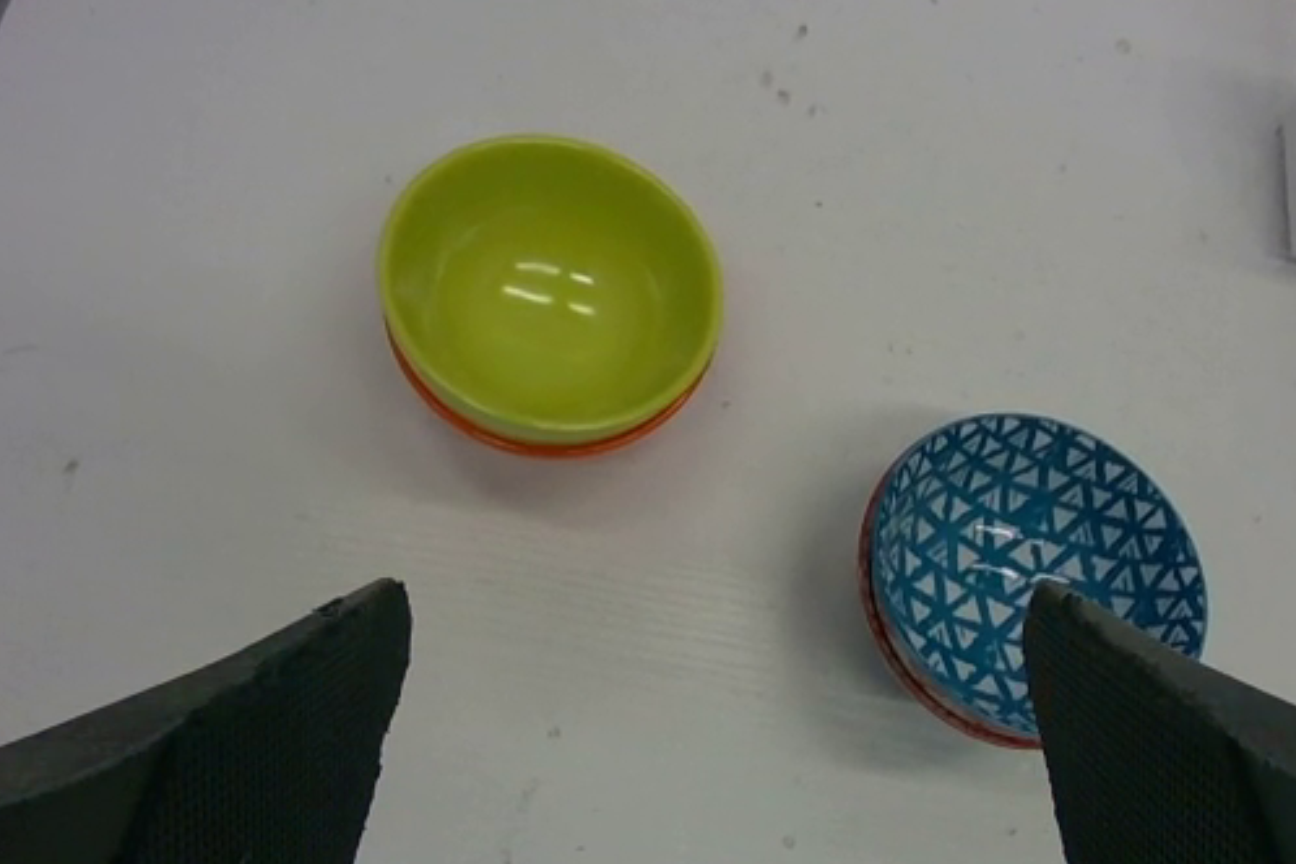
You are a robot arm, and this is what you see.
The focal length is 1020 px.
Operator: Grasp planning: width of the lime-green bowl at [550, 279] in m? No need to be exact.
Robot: Something like 0.11 m.
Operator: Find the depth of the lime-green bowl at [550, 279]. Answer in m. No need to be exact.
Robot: Roughly 0.37 m from the viewpoint.
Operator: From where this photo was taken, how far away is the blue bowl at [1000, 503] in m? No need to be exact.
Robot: It's about 0.38 m away.
